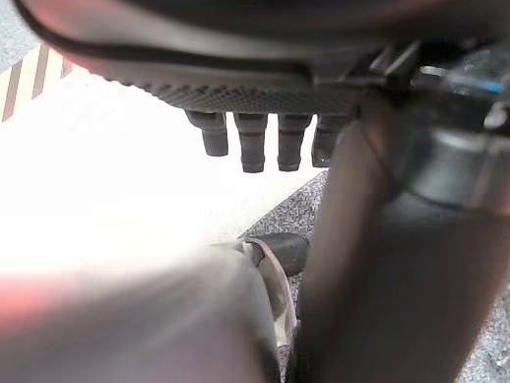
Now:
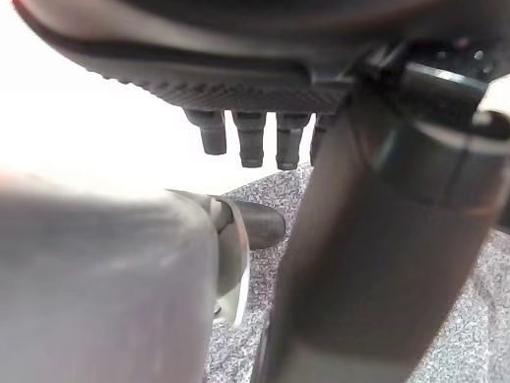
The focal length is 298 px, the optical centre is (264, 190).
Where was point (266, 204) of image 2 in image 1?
[286, 230]
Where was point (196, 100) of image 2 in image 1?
on the gripper
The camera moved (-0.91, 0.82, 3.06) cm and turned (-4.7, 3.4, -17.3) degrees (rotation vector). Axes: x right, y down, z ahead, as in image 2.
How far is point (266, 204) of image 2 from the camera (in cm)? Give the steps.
In image 1: (286, 230)
Lens distortion: small
Without the rotation = (286, 230) rotated by (4.7, -3.4, 17.3) degrees = (259, 208)
Disparity in x = 259 - 266 = -7 px, too small to triangulate
Estimated depth ~ 49.0 cm
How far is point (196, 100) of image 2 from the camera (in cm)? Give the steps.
In image 1: it moves with the camera, so can't triangulate
Estimated depth ~ 7.9 cm
